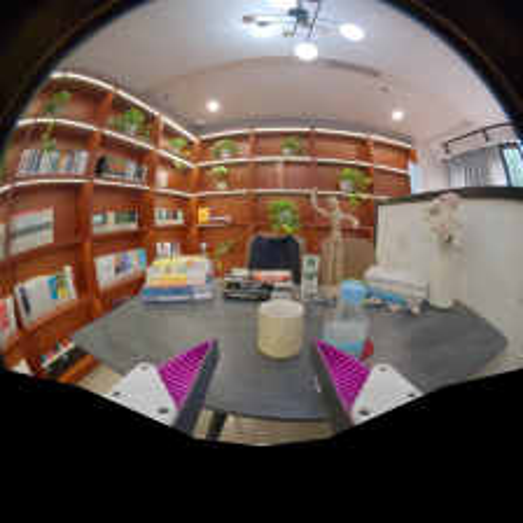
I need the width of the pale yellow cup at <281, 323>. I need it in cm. 7 cm
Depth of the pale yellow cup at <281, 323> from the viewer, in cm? 33 cm
